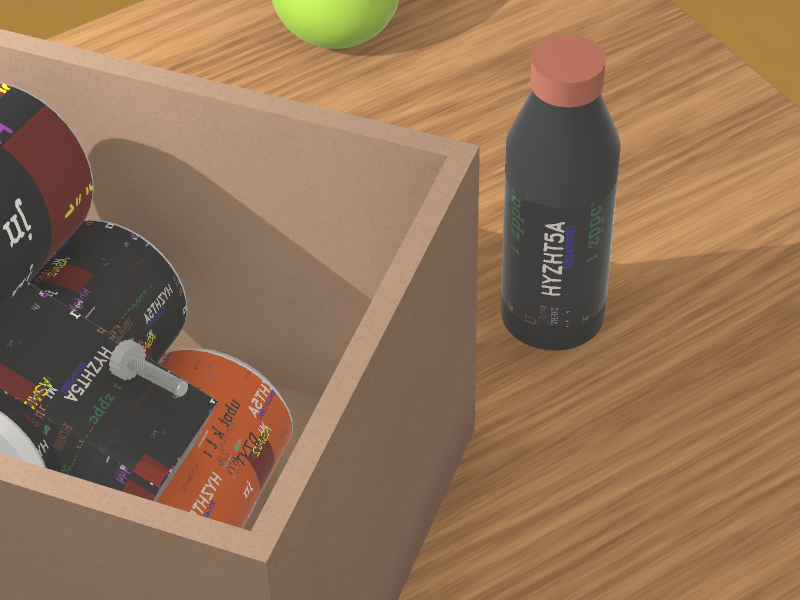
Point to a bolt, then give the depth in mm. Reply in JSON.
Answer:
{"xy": [135, 364], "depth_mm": 697}

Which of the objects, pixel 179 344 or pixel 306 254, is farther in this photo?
pixel 179 344

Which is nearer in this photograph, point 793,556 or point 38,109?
point 38,109

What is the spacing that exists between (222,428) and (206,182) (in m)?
0.100

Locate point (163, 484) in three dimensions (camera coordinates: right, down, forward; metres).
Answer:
(-0.087, 0.068, 0.696)

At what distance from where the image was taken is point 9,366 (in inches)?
27.22

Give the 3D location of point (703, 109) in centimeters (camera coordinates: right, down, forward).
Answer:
(15.6, -9.8, 97.2)

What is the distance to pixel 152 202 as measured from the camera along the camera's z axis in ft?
2.582

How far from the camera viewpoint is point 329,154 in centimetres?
72.7

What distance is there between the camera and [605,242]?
82.5cm

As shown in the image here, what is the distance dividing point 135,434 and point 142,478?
17mm

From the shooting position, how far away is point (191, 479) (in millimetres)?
737

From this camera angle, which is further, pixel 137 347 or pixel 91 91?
pixel 91 91

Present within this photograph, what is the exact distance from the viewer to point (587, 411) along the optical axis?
83.9 cm

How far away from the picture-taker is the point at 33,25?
7.110 ft

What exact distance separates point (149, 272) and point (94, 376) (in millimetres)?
73

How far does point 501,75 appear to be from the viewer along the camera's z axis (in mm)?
993

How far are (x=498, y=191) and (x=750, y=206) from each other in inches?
4.85
